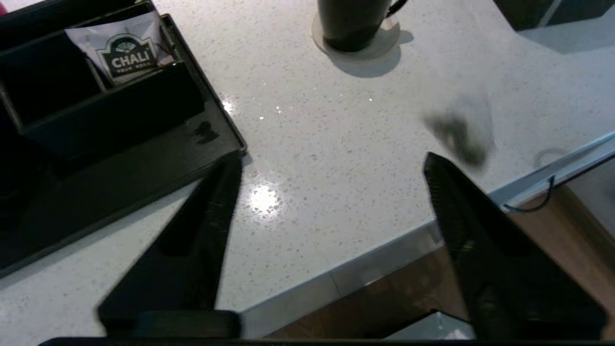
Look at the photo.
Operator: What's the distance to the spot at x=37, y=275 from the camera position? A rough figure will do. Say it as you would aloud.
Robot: twenty-nine centimetres
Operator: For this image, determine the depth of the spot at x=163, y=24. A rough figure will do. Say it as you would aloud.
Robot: thirty-two centimetres
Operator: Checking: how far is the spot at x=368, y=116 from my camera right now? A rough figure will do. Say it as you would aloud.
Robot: thirty-six centimetres
